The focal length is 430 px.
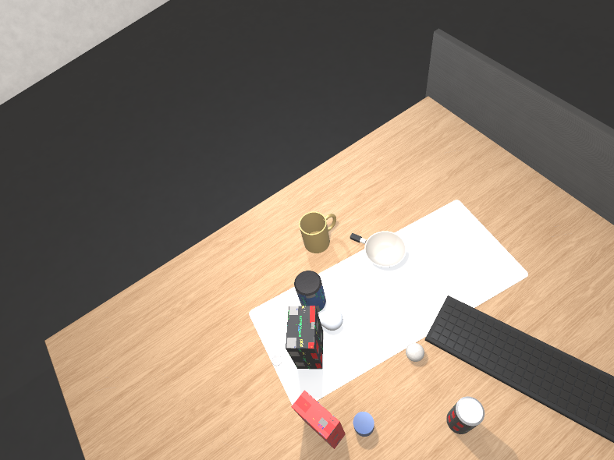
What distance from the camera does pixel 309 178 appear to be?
1345 millimetres

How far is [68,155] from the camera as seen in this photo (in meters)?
2.542

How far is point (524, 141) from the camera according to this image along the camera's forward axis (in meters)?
1.219

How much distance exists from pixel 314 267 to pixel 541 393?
0.599 meters

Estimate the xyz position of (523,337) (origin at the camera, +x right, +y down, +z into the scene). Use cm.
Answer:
(49.9, 24.8, 98.8)

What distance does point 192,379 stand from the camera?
1057mm

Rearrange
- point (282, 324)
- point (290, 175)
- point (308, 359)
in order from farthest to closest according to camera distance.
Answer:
point (290, 175)
point (282, 324)
point (308, 359)

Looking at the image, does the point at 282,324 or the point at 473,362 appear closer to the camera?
the point at 473,362

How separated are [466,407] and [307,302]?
0.410 metres

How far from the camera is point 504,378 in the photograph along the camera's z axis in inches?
37.40

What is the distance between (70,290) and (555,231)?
2022mm

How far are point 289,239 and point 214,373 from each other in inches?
16.20

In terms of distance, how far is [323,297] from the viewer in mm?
1066

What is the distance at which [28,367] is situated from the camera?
185.8 cm

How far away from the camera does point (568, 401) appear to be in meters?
0.910

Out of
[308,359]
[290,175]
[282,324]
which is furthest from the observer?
[290,175]

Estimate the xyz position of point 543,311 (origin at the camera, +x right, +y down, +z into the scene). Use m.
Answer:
(0.570, 0.197, 1.031)

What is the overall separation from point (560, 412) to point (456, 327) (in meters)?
0.262

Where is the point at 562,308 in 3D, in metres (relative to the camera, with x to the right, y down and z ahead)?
(0.614, 0.189, 1.029)

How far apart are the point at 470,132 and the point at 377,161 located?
30.9 centimetres

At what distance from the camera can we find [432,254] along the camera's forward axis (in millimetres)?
1148
